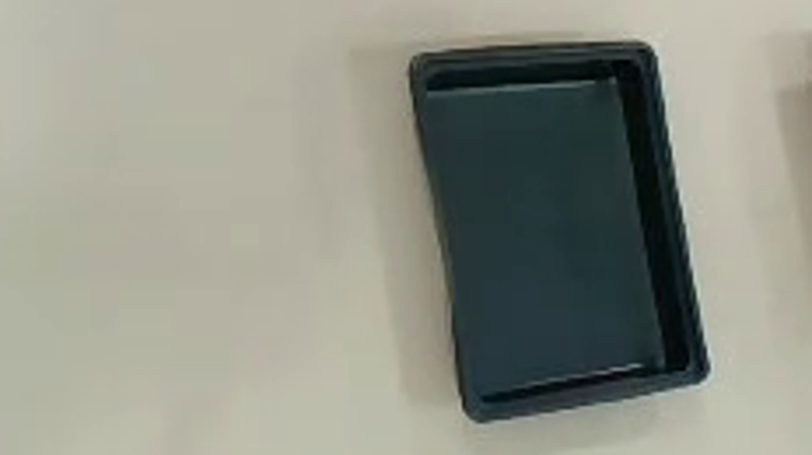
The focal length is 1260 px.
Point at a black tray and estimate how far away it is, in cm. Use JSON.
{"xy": [540, 138], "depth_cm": 67.0}
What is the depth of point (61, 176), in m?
0.574
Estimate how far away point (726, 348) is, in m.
0.710
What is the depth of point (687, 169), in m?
0.706
